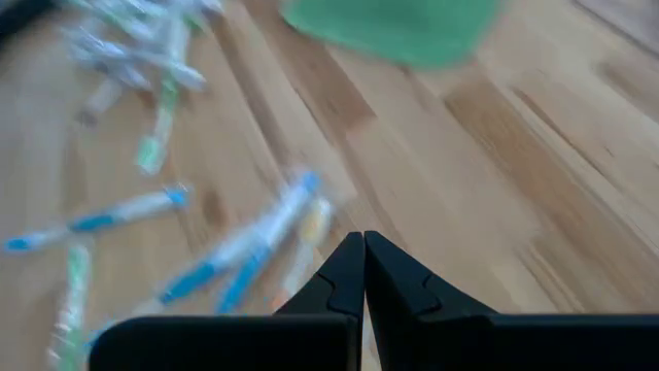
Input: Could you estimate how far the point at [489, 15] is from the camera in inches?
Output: It's 10.3 in away.
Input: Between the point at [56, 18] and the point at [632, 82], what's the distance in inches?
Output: 26.2 in or so.
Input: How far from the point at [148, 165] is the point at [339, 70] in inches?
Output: Around 7.7 in, point to point.
